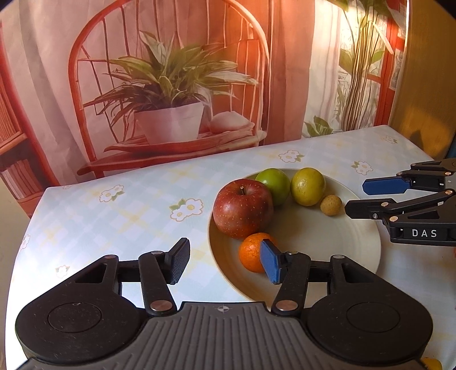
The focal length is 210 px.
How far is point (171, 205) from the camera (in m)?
0.27
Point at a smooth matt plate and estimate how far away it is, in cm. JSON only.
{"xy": [301, 229], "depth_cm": 22.6}
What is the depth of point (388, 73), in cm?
39.8
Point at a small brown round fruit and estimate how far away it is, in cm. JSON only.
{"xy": [331, 204], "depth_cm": 22.1}
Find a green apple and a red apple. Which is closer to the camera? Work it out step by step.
Green apple: pixel (274, 179), depth ≈ 23.3 cm
Red apple: pixel (242, 211), depth ≈ 18.9 cm
Compare the depths: 18.9 < 23.3
Answer: red apple
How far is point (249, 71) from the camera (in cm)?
35.3
